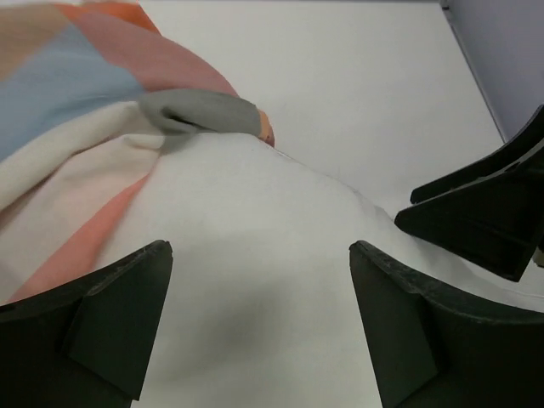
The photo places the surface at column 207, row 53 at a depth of 0.454 m.
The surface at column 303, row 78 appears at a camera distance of 0.494 m.
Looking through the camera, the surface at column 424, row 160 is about 0.525 m away.
